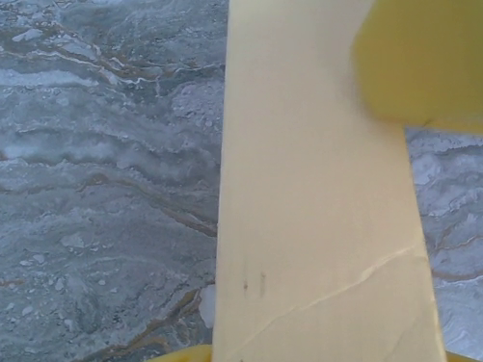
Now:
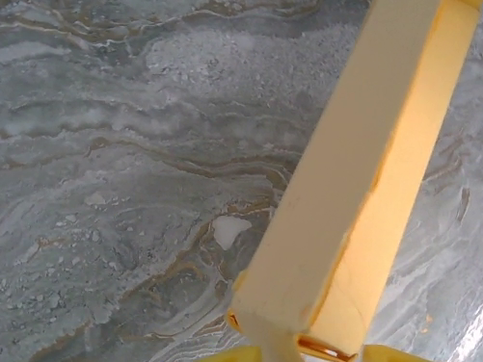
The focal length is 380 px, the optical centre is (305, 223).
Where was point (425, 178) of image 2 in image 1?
[474, 276]
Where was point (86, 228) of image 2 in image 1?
[52, 273]
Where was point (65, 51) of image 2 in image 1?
[92, 83]
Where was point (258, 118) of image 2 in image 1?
hidden
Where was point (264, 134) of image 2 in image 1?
hidden
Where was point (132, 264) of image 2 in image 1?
[92, 326]
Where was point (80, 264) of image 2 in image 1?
[31, 315]
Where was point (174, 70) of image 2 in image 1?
[200, 115]
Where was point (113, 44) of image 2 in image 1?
[143, 82]
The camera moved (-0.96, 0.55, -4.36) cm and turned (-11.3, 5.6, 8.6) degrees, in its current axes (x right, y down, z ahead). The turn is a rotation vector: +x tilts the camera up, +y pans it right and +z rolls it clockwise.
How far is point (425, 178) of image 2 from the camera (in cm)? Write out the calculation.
In image 1: (474, 276)
Lens distortion: small
Corrected for the turn = (474, 276) rotated by (11.3, -5.6, -8.6) degrees = (431, 178)
Shift in x = 431 − 425 = 6 px, too small to triangulate
Depth by eye ≈ 24.4 cm
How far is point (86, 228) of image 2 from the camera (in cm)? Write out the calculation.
In image 1: (52, 273)
Lens distortion: small
Corrected for the turn = (52, 273) rotated by (11.3, -5.6, -8.6) degrees = (5, 241)
Shift in x = 5 − 86 = -81 px
Pixels from centre = 5 − 305 = -300 px
Depth = (focal length × move right − pixels from centre × move ahead) ÷ shift = (380 × (-0.96) − (-300) × (-4.36)) ÷ (-81) = (-364.8 − 1308) ÷ (-81) = -1672.8 ÷ (-81) = 20.7 cm
